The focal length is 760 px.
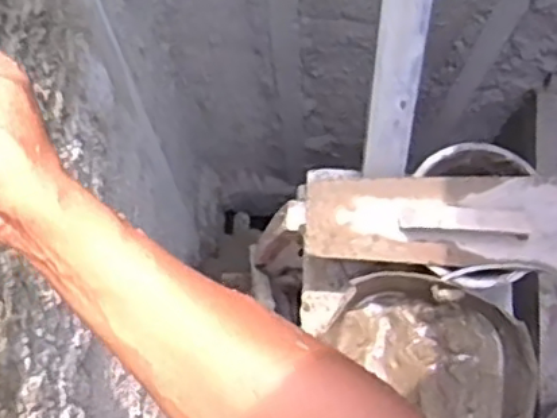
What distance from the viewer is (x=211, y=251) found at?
2.904 m

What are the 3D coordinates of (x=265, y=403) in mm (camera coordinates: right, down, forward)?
(-7, 104, 405)

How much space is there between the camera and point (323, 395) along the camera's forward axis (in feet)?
1.337

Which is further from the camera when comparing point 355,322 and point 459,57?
point 459,57

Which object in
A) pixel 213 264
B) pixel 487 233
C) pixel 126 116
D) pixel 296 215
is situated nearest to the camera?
pixel 487 233

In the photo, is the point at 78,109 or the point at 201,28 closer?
the point at 78,109

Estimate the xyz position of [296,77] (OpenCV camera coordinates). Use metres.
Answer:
(0.051, -0.378, 2.182)

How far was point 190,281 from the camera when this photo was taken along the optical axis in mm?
421

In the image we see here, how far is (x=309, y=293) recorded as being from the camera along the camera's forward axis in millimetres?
1427

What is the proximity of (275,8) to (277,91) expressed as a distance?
48.3 centimetres

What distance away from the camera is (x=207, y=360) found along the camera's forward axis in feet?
1.344

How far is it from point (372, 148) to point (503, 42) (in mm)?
800

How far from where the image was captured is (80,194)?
418 mm

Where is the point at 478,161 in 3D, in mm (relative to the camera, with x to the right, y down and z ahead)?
(364, -87, 1371)

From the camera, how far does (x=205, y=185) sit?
2909 millimetres

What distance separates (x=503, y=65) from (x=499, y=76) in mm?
68

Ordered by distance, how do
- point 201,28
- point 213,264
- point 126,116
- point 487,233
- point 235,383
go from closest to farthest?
1. point 235,383
2. point 487,233
3. point 126,116
4. point 201,28
5. point 213,264

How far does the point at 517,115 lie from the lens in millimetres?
2315

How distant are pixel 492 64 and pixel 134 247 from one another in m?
1.817

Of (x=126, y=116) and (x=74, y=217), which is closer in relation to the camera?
(x=74, y=217)

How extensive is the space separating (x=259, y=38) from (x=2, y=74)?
1.578 metres

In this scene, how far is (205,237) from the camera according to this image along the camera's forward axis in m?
2.942

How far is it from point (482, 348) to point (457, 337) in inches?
1.81
